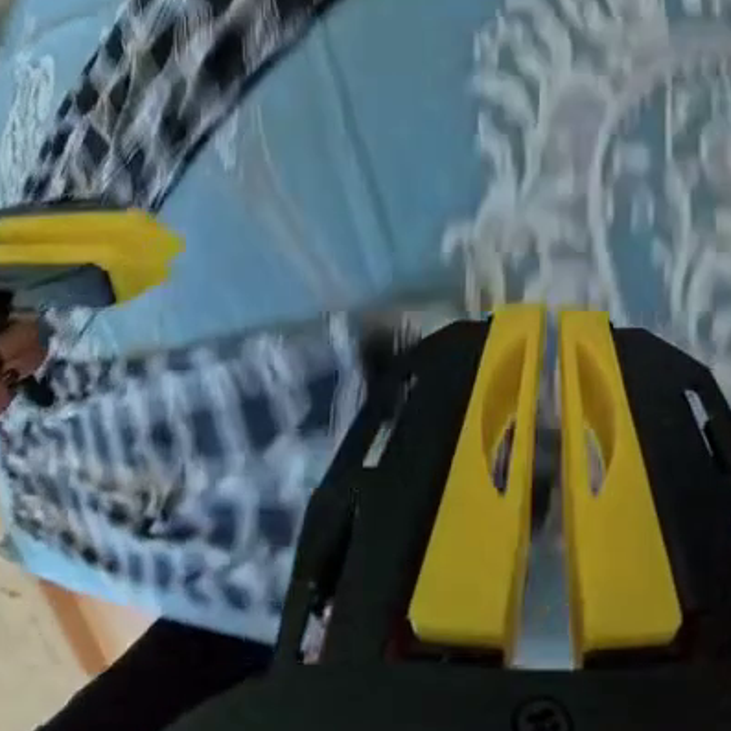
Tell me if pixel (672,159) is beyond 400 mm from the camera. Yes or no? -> no
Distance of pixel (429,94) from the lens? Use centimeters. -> 23.7 cm
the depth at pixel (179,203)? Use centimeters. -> 38.1 cm
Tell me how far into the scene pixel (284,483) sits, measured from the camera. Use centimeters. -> 34.7 cm
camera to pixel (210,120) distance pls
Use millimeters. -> 344 mm
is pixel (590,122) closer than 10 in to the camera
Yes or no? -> yes
